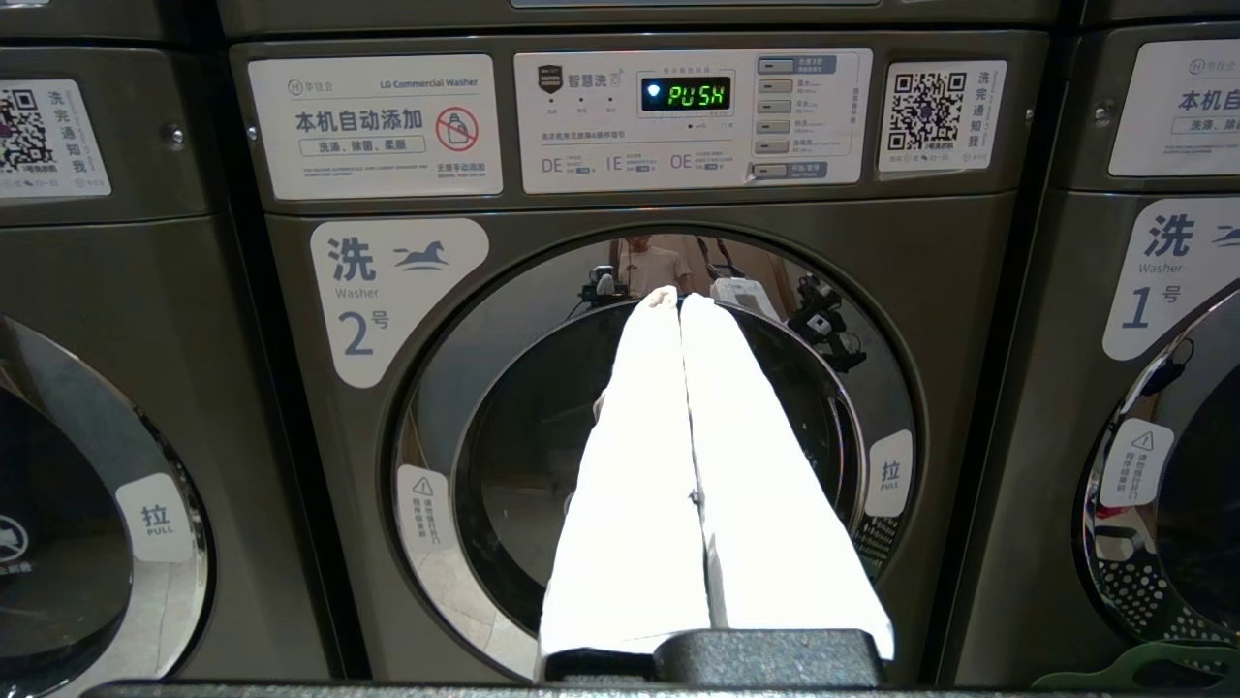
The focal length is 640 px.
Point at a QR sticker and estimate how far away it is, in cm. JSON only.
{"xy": [941, 114], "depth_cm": 52.8}
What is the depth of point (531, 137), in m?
0.50
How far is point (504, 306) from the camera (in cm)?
56.2
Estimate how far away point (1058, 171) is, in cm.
57.5
